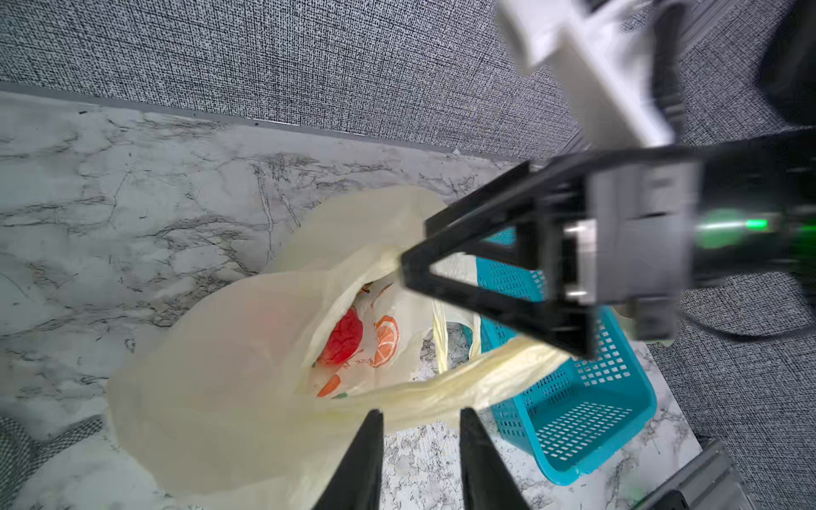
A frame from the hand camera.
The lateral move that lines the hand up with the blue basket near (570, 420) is 23.4 centimetres right.
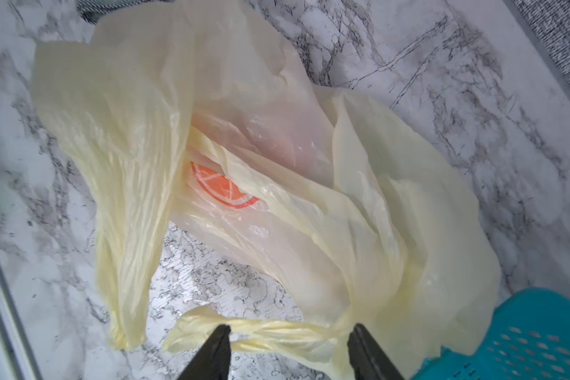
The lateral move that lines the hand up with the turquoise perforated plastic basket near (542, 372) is 22.8 centimetres right.
